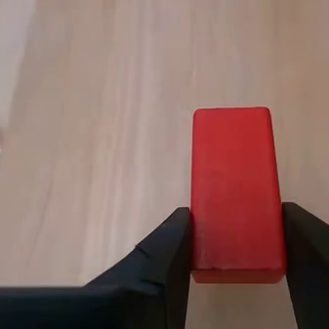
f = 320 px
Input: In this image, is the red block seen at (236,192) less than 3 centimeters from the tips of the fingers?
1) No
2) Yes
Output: 2
